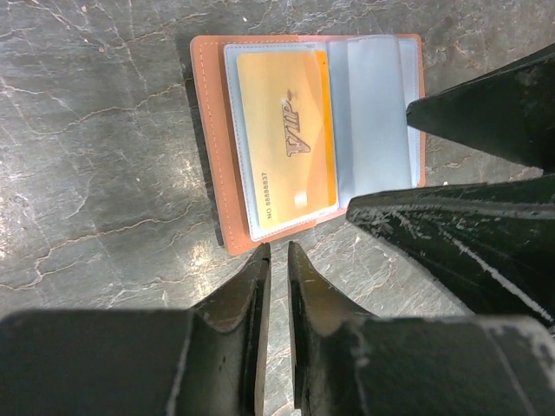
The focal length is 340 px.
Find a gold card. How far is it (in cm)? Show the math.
Pixel: (290, 143)
Edges: (281, 52), (298, 218)
Span in the image = √((298 − 281)² + (218 − 52)²) = 167 px
Real span ≈ 8.6 cm
Distance from the camera = focal length × real span / span in the image = 340 × 8.6 / 167 = 17.5 cm
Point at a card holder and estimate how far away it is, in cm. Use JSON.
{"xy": [212, 130], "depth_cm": 15.8}
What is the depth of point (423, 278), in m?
0.28
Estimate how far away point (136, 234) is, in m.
0.16
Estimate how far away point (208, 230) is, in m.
0.17
